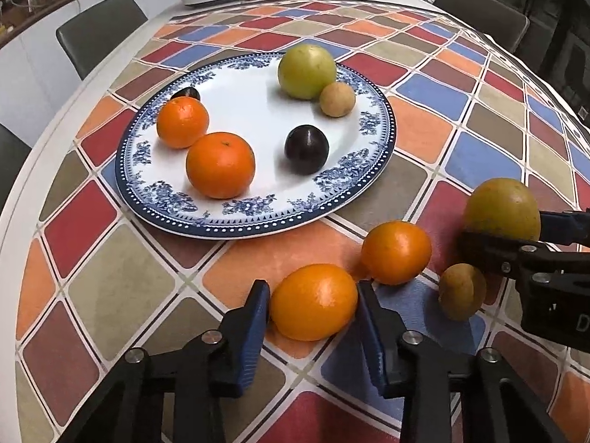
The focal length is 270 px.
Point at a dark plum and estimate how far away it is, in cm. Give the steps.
Location: (306, 149)
Edges: (296, 127), (317, 171)
Apparent size = √((317 - 296)² + (171 - 127)²) = 49 px
Real size ≈ 3.0 cm
Depth = focal length · real size / apparent size = 270 · 3.0 / 49 = 16.5 cm
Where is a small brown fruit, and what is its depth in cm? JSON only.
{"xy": [461, 291], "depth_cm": 10.8}
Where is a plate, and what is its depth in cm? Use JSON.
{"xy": [210, 224], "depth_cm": 13.4}
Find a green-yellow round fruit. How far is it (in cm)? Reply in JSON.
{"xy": [307, 71], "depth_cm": 18.5}
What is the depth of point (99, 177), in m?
0.172
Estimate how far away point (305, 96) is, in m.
0.201
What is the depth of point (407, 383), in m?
0.064
